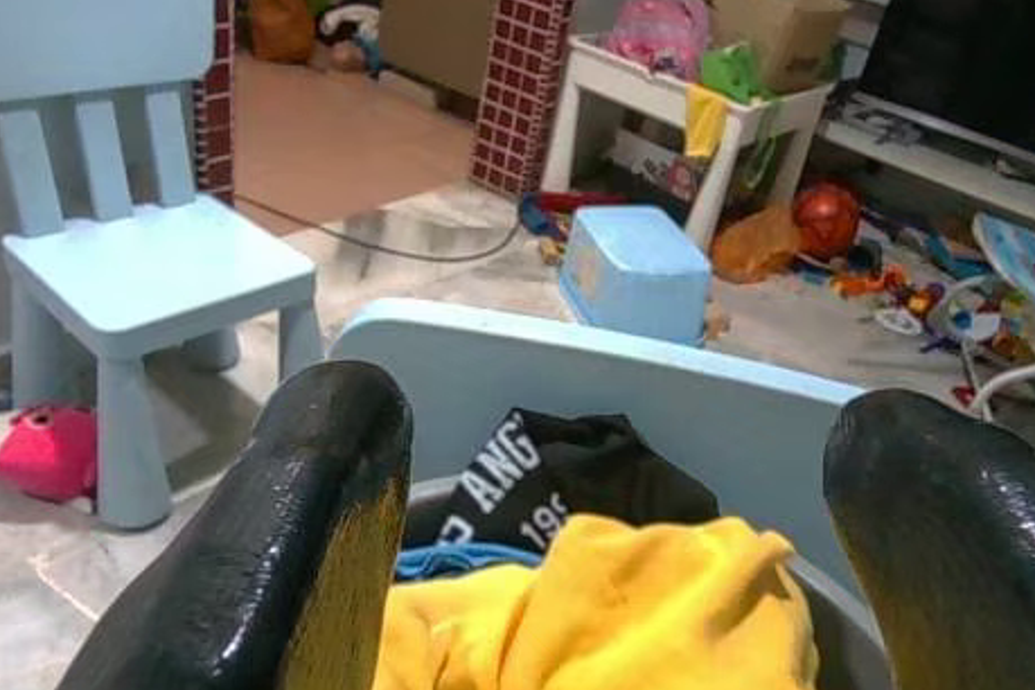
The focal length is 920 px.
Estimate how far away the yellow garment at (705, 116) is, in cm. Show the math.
Real size ~ 13.7 cm
Opposite edges: (705, 89), (705, 158)
Size in the image = 158 - 89 = 69 px
Depth = focal length * real size / size in the image = 920 * 13.7 / 69 = 182.7 cm
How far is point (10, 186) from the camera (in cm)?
110.5
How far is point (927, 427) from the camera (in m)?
0.088
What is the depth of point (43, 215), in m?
1.136
